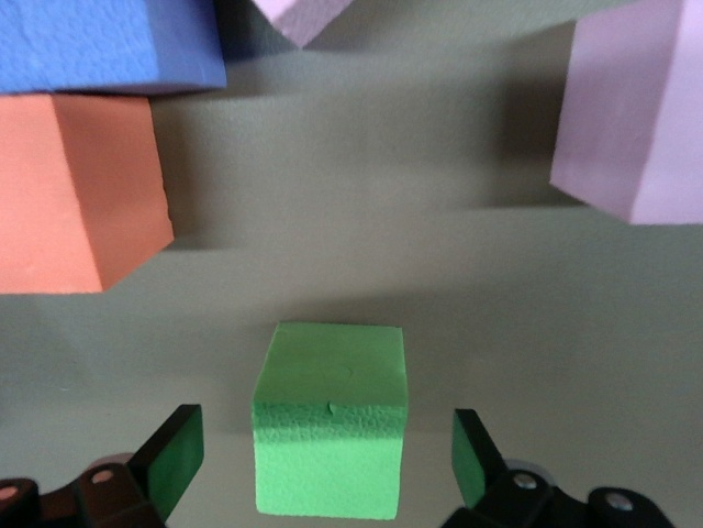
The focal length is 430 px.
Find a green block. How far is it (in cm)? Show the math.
Pixel: (330, 430)
Endpoints: (252, 417), (406, 424)
Size in pixels = √((406 - 252)² + (424 - 417)²) = 154 px
Real size ≈ 5.8 cm
Distance = focal length · real size / size in pixels = 430 · 5.8 / 154 = 16.2 cm
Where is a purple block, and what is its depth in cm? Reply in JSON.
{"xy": [631, 110], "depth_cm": 12.9}
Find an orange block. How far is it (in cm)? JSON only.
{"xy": [76, 193], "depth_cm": 13.0}
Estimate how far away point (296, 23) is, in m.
0.129
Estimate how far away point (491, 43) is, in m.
0.164
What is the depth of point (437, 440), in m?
0.239
